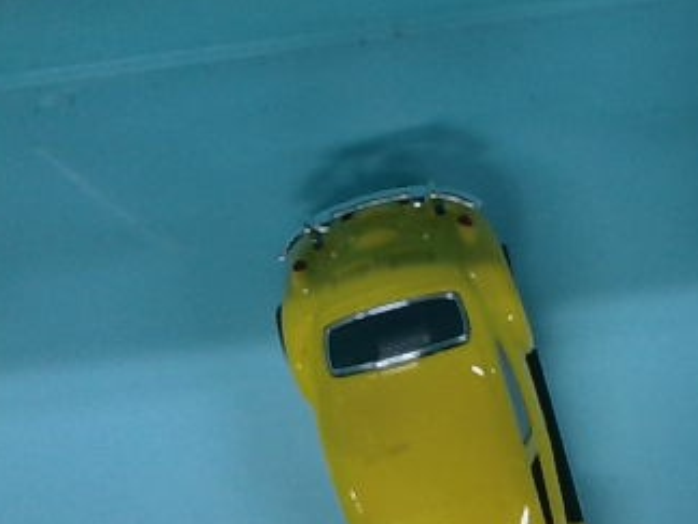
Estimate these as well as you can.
From where the camera stands, is the spot at (526, 391) or the spot at (287, 460) closer?
=> the spot at (526, 391)
Q: distance between the spot at (632, 320) and the yellow beetle car @ (436, 479) (mm)? A rough figure will do.
=> approx. 56 mm
Find the depth of the yellow beetle car @ (436, 479). Measure in mm. A rough figure will do.
=> approx. 179 mm
Length of the straight line joining the spot at (296, 20) and the spot at (403, 85) (mm)? A rough figure will do.
=> approx. 29 mm
How much distance lies between the spot at (287, 460) and the spot at (526, 391), point to point (mm)? A rough figure will do.
=> approx. 58 mm
What's the distance to the spot at (632, 320) from the camera position (mm)? A rough figure will do.
=> approx. 202 mm
